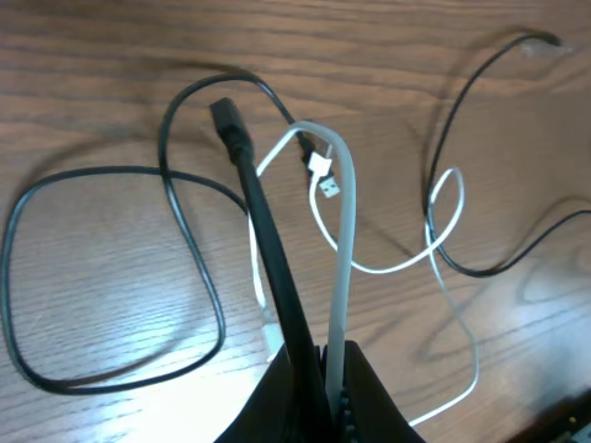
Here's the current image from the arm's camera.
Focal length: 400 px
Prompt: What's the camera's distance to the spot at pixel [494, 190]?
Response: Depth: 0.388 metres.

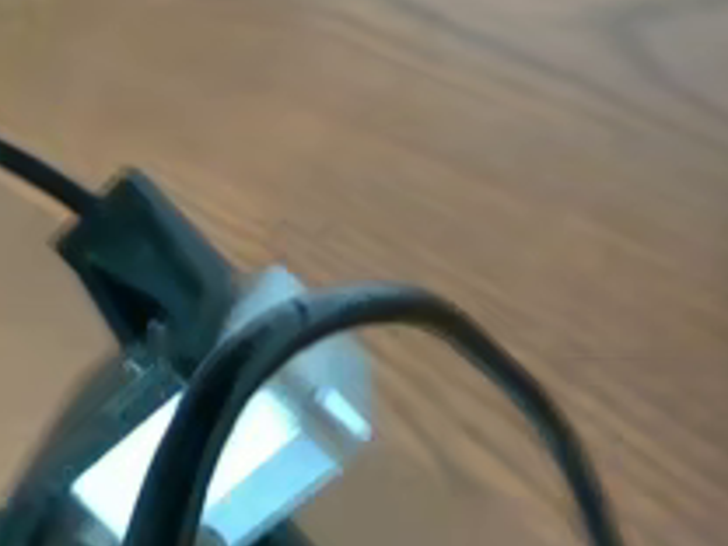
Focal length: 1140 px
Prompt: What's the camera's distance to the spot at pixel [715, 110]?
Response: Depth: 0.580 metres.

